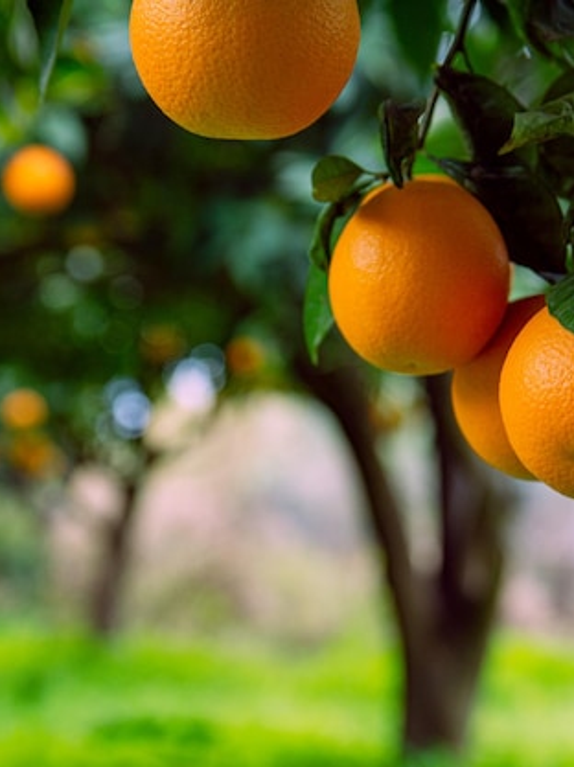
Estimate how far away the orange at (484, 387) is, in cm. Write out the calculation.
Edges: (523, 298), (513, 478)
True size ≈ 7.7 cm
Apparent size = √((523 - 513)² + (478 - 298)²) = 180 px
Focal length ≈ 1040 px
Depth = focal length · true size / apparent size = 1040 · 7.7 / 180 = 44.5 cm
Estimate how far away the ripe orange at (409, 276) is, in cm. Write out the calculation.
Edges: (419, 176), (419, 376)
True size ≈ 8.1 cm
Apparent size = 376 - 176 = 200 px
Depth = focal length · true size / apparent size = 1040 · 8.1 / 200 = 42.1 cm
